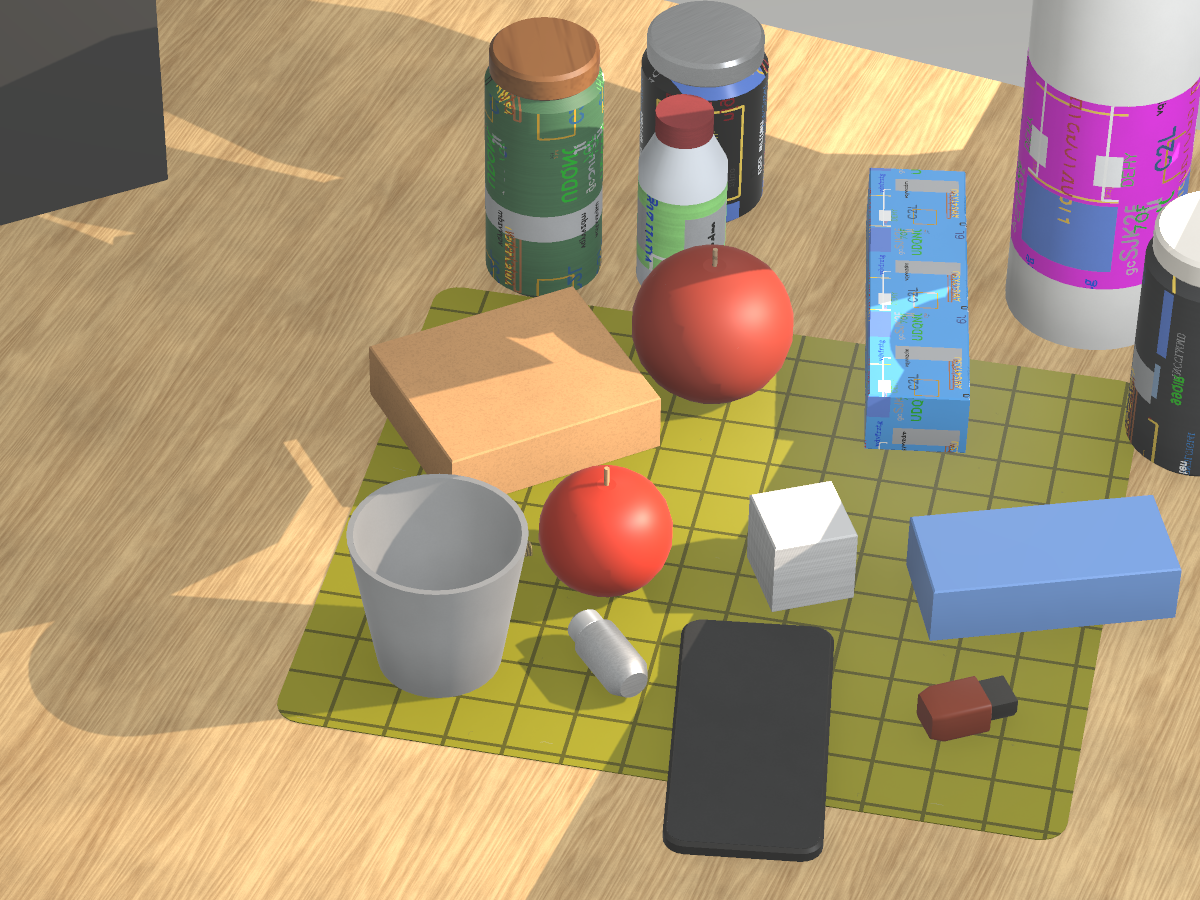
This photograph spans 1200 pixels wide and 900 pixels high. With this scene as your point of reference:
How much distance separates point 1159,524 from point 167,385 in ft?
1.672

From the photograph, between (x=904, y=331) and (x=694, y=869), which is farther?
(x=904, y=331)

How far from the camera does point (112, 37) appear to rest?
78.13 inches

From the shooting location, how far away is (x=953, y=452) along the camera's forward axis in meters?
2.115

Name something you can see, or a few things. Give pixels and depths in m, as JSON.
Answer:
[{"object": "cube", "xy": [801, 546], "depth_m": 1.999}, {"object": "plug", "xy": [964, 707], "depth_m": 1.949}]

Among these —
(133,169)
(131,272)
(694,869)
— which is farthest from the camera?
(131,272)

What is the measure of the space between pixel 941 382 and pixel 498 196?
0.827 ft

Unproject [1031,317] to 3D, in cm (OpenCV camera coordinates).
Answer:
(22.4, -6.9, 218.4)

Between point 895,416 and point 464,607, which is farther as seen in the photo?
point 895,416

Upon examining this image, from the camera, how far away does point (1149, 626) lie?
2020 mm

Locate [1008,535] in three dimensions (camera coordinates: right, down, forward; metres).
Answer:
(0.196, 0.041, 2.019)

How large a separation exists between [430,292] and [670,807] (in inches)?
15.91

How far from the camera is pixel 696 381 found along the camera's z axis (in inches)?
82.78

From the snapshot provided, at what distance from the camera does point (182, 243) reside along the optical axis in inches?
88.11

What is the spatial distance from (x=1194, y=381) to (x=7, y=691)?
59.3cm

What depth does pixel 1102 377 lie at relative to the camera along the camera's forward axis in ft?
7.094

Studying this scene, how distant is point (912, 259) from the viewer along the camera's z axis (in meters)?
2.176

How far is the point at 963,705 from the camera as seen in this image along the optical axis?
1950 millimetres
